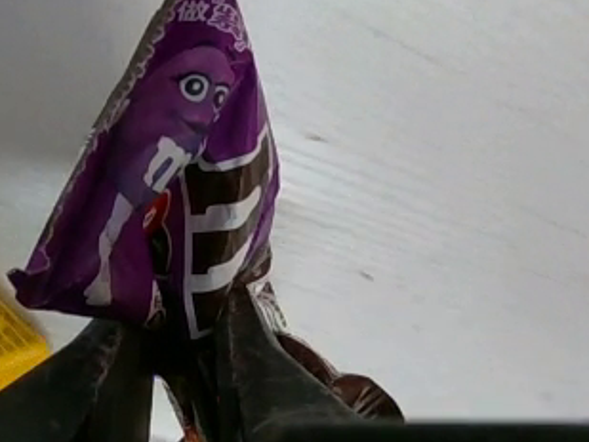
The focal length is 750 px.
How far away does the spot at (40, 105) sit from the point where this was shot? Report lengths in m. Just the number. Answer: 0.160
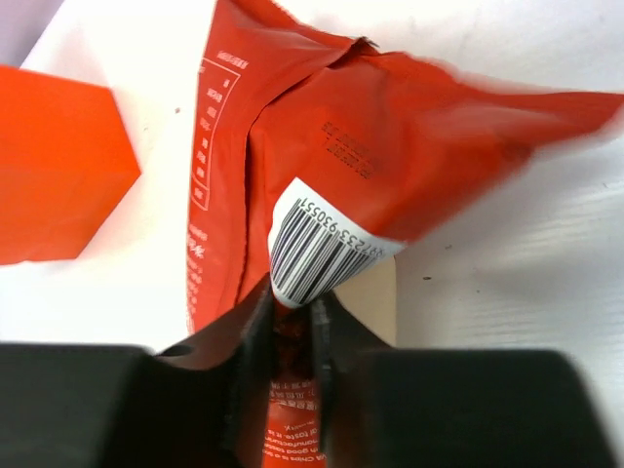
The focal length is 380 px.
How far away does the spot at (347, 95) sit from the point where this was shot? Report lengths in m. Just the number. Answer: 0.122
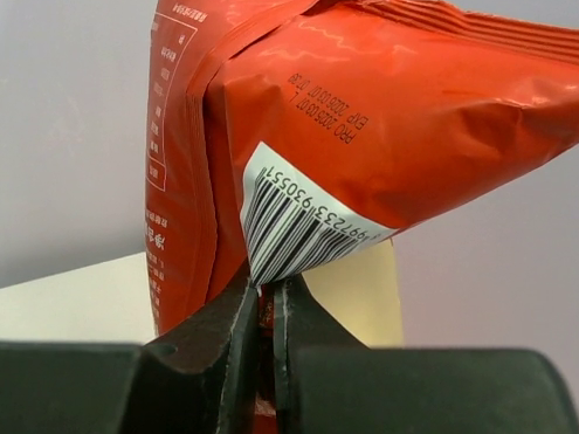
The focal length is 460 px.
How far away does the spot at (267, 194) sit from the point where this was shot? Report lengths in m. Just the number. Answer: 0.109
